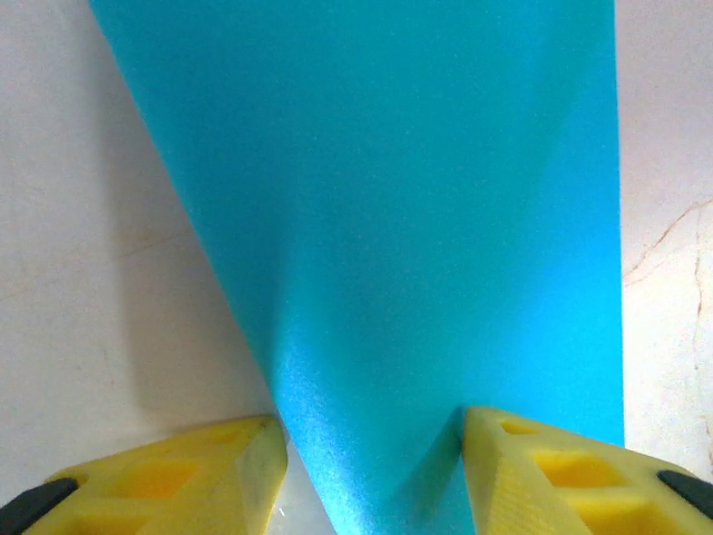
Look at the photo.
**Question:** Report the depth value at the point at x=453, y=476. I need it in mm.
**Answer:** 105

**Question:** what's the real distance the paper at x=422, y=223 to the point at x=555, y=90
I need it in mm.
**Answer:** 39

**Question:** So which is further, the paper at x=422, y=223 or the point at x=189, y=486?
**Answer:** paper at x=422, y=223

**Question:** Checking: how far is the point at x=624, y=109 from my camera right now? I need it in mm.
**Answer:** 96

